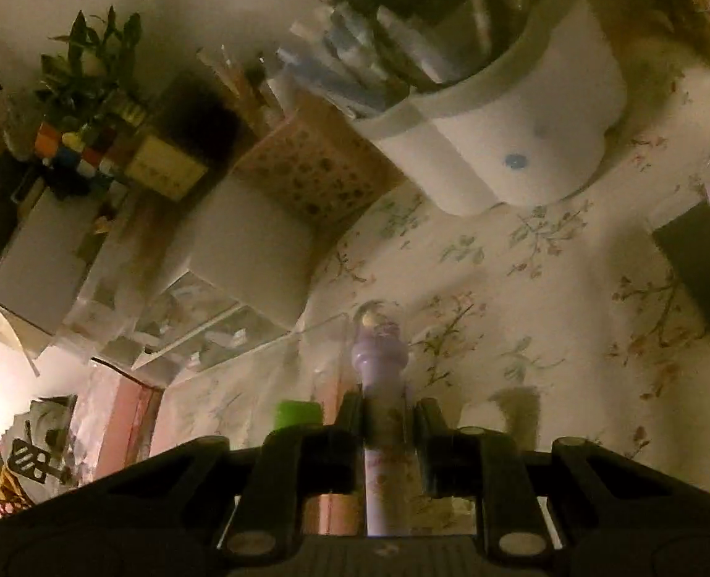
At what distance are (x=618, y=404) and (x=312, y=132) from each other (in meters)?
0.252

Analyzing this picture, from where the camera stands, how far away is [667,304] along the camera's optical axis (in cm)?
15.9

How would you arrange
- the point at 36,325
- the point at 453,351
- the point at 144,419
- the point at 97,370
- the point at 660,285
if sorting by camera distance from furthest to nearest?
1. the point at 97,370
2. the point at 144,419
3. the point at 36,325
4. the point at 453,351
5. the point at 660,285

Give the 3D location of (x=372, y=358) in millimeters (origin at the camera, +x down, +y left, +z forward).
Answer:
(22, -6, 146)

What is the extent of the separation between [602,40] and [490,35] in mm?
71

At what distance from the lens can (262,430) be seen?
30.3 cm

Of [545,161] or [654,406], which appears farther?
[545,161]

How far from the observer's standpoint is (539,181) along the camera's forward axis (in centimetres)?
21.2

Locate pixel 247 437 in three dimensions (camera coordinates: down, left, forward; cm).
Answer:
(10.6, 7.8, 31.2)

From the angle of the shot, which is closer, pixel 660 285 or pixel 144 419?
pixel 660 285

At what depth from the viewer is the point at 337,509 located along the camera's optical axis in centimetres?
18.7

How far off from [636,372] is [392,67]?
16.8 cm

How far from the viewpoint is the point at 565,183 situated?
21.1cm

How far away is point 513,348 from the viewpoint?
205mm

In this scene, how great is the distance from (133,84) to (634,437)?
379 mm

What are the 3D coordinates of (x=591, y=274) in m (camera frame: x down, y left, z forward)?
(-0.007, -0.108, 0.193)

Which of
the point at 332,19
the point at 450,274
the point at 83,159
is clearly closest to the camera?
the point at 332,19

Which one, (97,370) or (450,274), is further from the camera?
(97,370)

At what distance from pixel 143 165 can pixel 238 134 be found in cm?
7.9

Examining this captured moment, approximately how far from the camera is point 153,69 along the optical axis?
1.068 ft

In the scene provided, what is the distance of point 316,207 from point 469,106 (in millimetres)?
200

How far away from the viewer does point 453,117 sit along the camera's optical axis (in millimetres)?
195

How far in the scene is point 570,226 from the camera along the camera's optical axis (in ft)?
0.701
